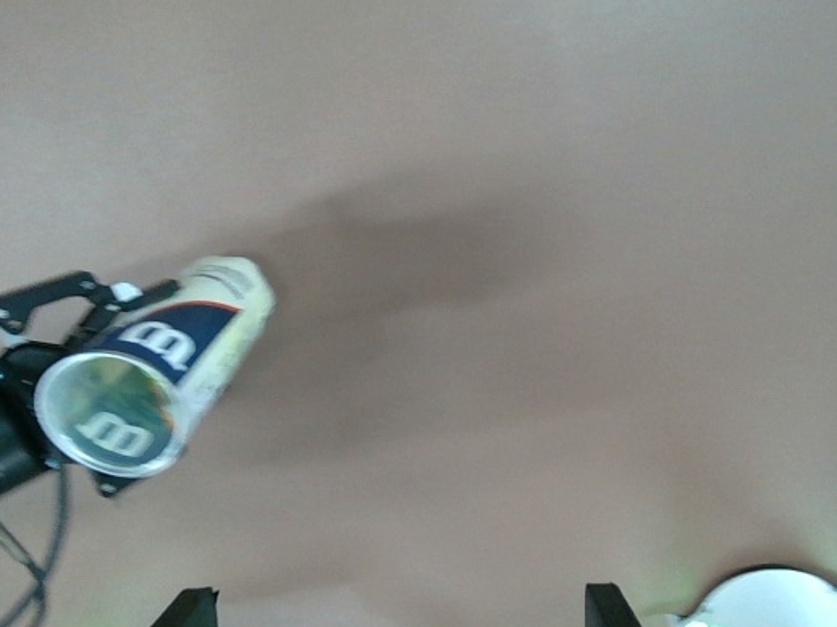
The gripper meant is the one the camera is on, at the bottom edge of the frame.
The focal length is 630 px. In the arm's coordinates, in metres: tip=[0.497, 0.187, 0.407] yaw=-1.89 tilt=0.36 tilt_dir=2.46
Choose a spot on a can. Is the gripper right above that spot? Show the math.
Can: pixel (175, 351)
Spot straight below the gripper: (488, 230)
Error right in the image ≈ -0.163 m
Error up in the image ≈ -0.018 m
Image right, in the arm's axes = (cos(yaw), sin(yaw)) = (cos(-1.89), sin(-1.89)) = (-0.314, -0.949)
Image up, in the arm's axes = (-sin(yaw), cos(yaw)) = (0.949, -0.314)
Move = error right × image right + error up × image up = -0.163 × (-0.314, -0.949) + (-0.018) × (0.949, -0.314) = (0.034, 0.160) m
Goal = tip + move = (0.497, 0.187) + (0.034, 0.160) = (0.531, 0.347) m
Length of the move = √(0.034² + 0.160²) = 0.164 m
Lined up (within 0.02 m)? 0.164 ≥ 0.02, so no
